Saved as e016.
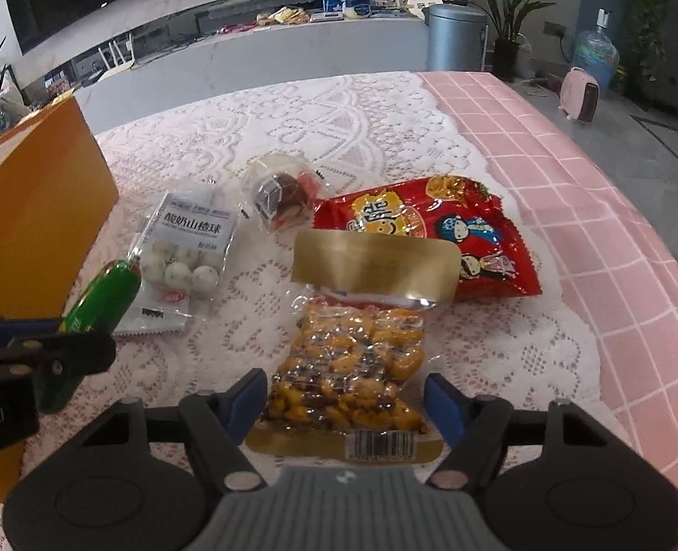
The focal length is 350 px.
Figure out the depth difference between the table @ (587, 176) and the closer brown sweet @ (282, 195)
About 5.1 cm.
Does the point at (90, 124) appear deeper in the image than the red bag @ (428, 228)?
Yes
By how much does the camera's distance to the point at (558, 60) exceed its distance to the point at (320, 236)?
Something like 140.1 cm.
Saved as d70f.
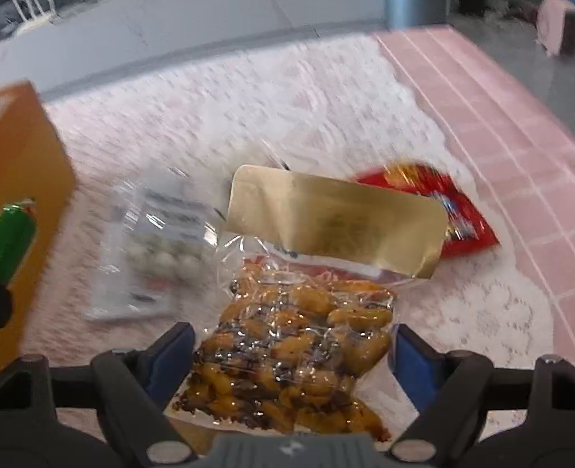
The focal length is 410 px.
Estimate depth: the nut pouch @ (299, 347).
About 12.0 cm from the camera.
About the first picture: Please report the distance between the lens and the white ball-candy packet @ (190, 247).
Its depth is about 20.3 cm.
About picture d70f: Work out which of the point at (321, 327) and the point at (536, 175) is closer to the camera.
The point at (321, 327), by the look of it.
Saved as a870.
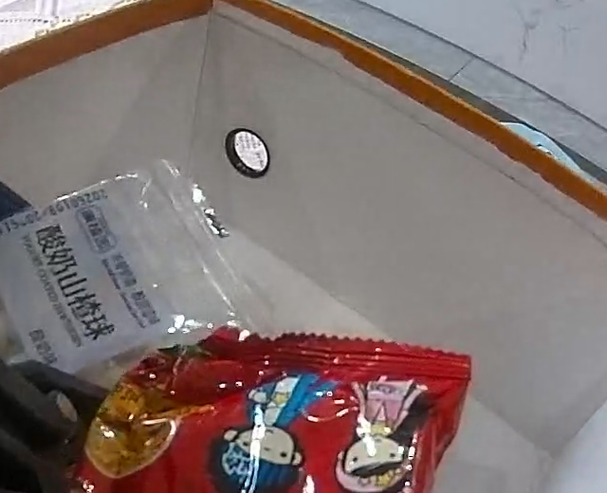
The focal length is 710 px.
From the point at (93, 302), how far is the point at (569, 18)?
Approximately 150.3 cm.
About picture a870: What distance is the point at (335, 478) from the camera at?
12.3 cm.
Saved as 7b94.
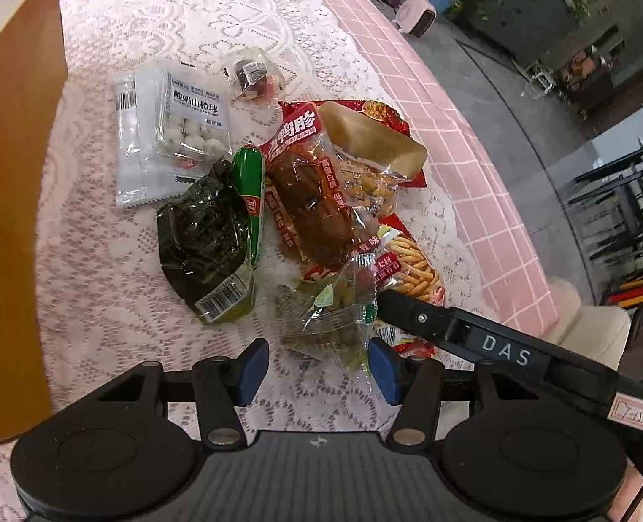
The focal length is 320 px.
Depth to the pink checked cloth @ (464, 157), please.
It's about 34.8 cm away.
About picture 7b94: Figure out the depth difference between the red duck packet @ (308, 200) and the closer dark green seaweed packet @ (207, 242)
Approximately 3.2 cm.
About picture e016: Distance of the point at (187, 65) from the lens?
About 129.5 cm.
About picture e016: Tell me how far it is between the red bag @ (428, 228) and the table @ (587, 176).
My estimate is 21.9 cm.
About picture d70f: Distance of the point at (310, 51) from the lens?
It's roughly 49.4 cm from the lens.
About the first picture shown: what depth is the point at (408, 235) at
Approximately 18.8 cm.
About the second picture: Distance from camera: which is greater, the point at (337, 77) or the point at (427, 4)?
Looks like the point at (427, 4).
